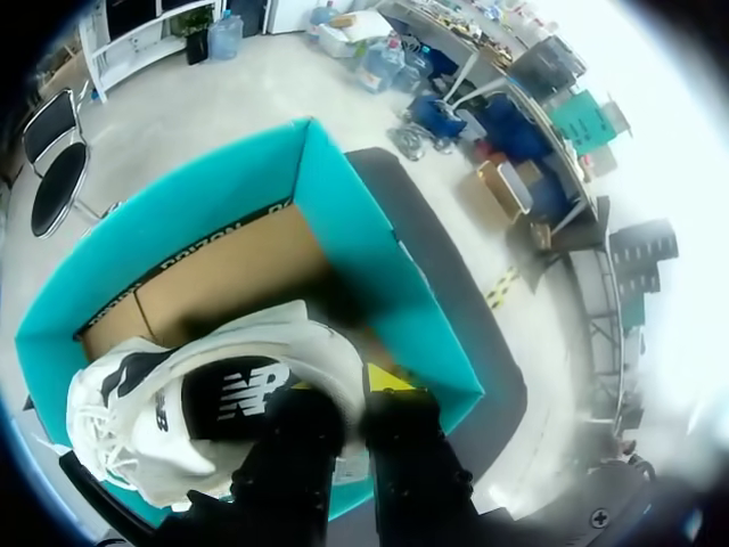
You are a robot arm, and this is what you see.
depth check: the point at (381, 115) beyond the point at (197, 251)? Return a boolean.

true

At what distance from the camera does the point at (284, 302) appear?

It's roughly 284 mm from the lens.

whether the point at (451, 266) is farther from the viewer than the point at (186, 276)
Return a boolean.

true

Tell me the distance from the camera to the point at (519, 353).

Roughly 1457 mm.

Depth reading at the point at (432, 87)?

1685 mm or so.

